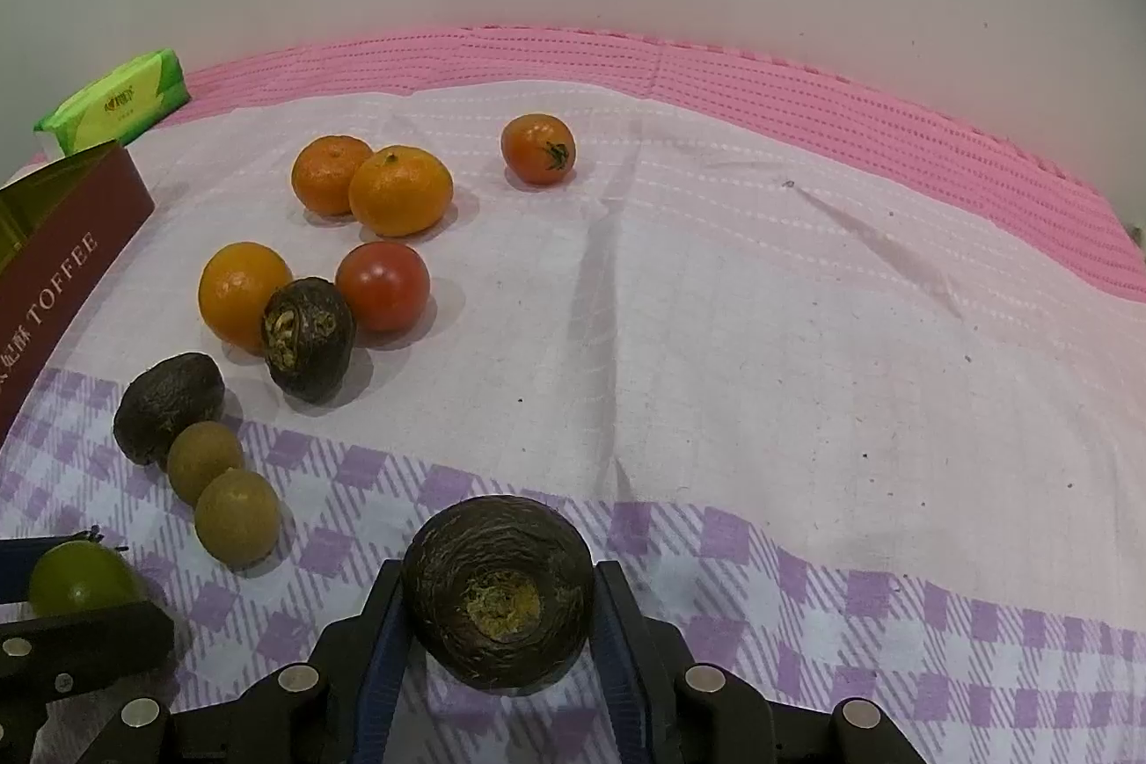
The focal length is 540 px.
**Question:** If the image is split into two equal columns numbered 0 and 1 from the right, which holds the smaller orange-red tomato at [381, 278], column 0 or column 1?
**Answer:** column 1

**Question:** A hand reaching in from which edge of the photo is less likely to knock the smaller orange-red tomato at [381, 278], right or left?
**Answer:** right

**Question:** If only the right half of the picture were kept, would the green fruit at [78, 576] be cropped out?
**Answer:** yes

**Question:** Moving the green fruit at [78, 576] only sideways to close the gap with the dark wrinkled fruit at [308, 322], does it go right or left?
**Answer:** right

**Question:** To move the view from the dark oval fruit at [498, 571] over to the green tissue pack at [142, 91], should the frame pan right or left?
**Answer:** left

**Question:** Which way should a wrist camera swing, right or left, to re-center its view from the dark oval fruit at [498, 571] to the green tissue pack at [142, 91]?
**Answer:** left

